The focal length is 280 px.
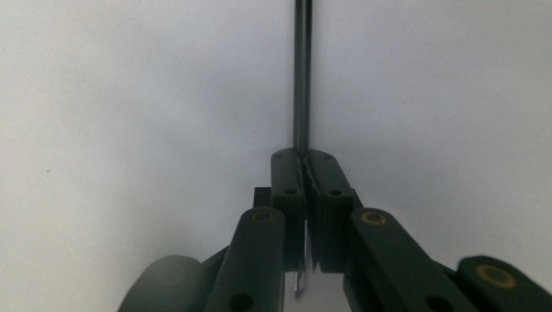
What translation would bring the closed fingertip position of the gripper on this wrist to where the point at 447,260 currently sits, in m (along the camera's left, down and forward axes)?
(-0.062, 0.037, 0.003)

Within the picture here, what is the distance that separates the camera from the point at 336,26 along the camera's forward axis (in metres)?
0.100

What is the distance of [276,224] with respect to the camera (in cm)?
6.3

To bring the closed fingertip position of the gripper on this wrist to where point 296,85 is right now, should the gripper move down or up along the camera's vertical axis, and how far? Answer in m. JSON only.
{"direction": "up", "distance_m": 0.032}

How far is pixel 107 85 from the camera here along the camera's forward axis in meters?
0.109

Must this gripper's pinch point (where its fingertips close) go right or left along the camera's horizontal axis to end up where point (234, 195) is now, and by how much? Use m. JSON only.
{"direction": "left", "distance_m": 0.025}

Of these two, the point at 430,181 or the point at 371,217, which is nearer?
the point at 371,217

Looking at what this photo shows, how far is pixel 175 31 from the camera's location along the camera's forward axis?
10.3cm

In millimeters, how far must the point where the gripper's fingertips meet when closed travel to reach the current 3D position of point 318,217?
39

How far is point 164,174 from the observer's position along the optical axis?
0.115 m

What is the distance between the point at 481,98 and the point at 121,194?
0.474ft

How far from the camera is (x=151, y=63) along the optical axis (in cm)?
10.6

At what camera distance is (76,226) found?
0.398 feet

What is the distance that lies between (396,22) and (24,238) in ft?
0.579

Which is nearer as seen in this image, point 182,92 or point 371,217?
point 371,217

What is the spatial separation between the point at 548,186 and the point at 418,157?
50mm

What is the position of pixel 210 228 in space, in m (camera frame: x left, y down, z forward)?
(0.027, 0.030, 0.118)

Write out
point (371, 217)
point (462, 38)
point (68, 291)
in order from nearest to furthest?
point (371, 217) < point (462, 38) < point (68, 291)

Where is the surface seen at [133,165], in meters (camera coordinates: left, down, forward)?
(0.058, 0.004, 0.115)

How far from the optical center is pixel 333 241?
73 mm

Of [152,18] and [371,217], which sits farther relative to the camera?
[152,18]

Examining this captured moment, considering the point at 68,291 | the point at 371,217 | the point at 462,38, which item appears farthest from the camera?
the point at 68,291

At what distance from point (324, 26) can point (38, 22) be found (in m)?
0.107

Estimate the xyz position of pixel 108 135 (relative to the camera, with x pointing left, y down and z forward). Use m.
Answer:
(0.067, -0.008, 0.113)

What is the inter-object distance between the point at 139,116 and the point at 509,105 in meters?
0.139

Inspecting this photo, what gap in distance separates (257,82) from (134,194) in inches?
2.69

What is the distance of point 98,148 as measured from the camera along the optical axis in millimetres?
114
